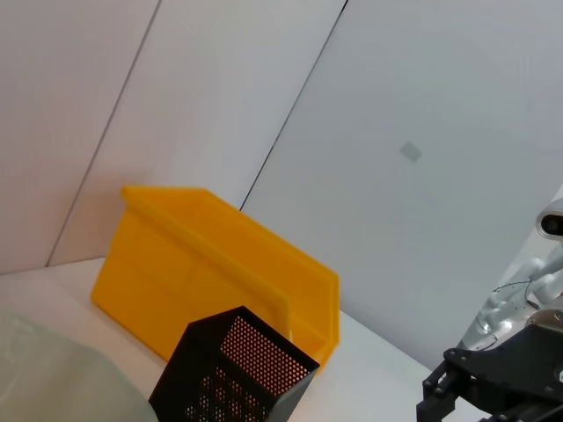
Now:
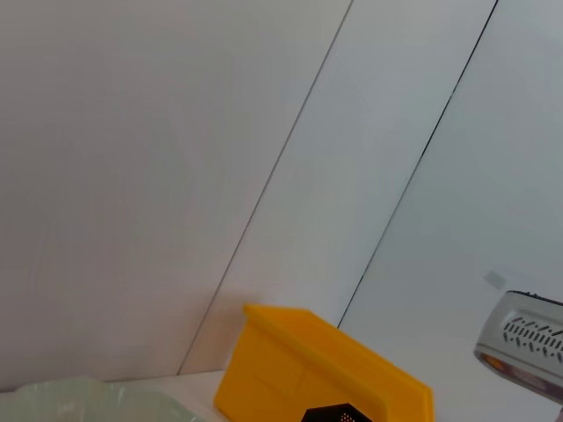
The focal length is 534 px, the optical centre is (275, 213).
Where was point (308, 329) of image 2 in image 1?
[205, 211]
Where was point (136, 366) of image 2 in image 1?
out of view
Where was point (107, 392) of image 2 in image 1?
out of view
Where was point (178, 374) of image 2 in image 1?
[47, 265]
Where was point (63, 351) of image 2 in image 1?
out of view
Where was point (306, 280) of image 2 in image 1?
[206, 153]
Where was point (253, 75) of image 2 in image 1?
out of view
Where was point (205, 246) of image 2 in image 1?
[65, 112]
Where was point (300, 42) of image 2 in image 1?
out of view
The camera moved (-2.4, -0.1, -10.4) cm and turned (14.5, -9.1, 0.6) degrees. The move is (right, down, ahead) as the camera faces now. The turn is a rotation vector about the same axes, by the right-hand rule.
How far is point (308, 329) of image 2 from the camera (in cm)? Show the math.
Match in image 1: (205, 211)
Lens distortion: small
Corrected for the turn = (205, 211) rotated by (-14.5, 9.1, -0.6) degrees = (291, 349)
Parallax in y = 349 - 329 = 20 px
Pixels from centre = 349 - 213 = 136 px
Depth = (focal length * move down - pixels from centre * move ahead) / parallax = (534 * (-0.1) - 136 * (-10.4)) / 20 = (-53.4 - (-1414.4)) / 20 = 1361 / 20 = 68.0 cm
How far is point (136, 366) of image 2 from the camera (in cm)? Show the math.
Match in image 1: out of view, so can't triangulate
Depth: about 57.1 cm
